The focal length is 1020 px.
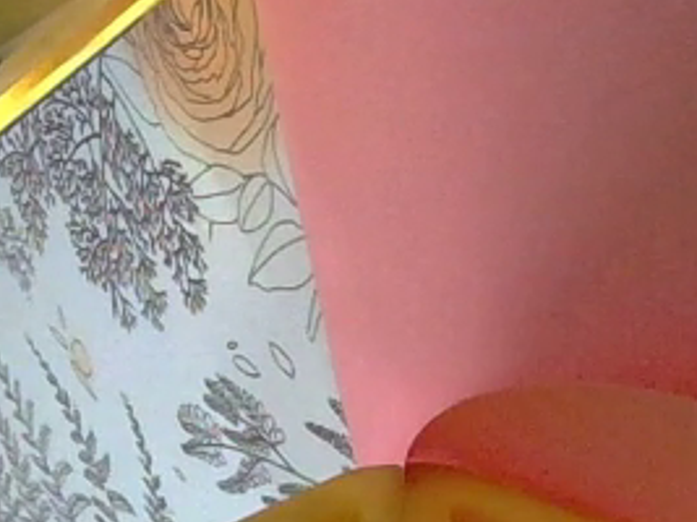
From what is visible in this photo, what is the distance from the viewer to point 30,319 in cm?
21.1

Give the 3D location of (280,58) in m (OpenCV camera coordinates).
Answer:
(-0.007, -0.022, 0.111)

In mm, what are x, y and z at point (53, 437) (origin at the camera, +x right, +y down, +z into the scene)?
(-62, 36, 222)

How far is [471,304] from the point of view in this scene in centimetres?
9.9

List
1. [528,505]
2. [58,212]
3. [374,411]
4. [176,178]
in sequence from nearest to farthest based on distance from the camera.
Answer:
[528,505] < [374,411] < [176,178] < [58,212]

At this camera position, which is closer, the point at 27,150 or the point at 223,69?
the point at 223,69

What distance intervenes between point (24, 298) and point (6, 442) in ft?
0.20

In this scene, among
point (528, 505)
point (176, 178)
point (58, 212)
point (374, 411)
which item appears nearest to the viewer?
point (528, 505)

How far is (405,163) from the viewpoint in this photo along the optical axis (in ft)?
0.33

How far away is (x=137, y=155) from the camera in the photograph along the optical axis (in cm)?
14.7

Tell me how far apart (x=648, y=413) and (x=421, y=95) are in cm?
3.5

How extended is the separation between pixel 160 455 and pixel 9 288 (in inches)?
2.35

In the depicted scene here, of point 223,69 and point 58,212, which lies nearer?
point 223,69

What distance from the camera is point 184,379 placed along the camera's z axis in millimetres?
160

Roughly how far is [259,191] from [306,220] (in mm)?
10

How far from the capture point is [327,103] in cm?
10.6

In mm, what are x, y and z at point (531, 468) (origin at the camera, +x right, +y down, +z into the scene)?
(17, 19, 96)

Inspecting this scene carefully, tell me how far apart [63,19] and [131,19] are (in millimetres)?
44

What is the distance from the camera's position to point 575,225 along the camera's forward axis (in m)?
0.09

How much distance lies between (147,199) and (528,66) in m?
0.08

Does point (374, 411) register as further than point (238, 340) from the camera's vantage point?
No

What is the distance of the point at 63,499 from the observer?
23.1cm

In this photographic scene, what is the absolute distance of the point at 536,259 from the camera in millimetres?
90
